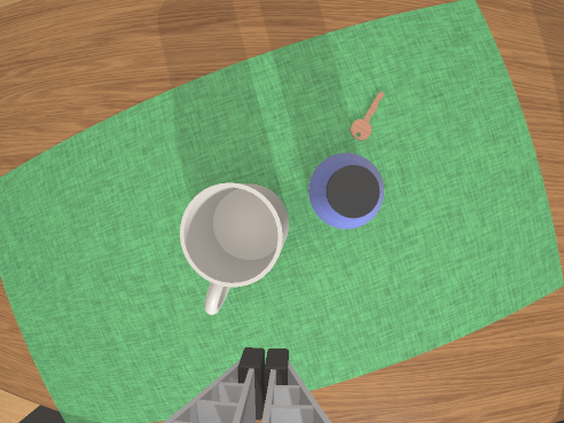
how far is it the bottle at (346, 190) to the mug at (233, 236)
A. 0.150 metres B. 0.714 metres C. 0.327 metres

A

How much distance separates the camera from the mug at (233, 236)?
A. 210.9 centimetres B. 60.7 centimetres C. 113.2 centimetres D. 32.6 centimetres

D

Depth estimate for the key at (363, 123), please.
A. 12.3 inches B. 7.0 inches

A

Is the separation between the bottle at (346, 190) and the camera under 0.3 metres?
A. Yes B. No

A

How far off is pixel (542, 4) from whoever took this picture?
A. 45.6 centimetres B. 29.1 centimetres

B

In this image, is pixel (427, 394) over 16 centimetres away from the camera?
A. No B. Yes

B

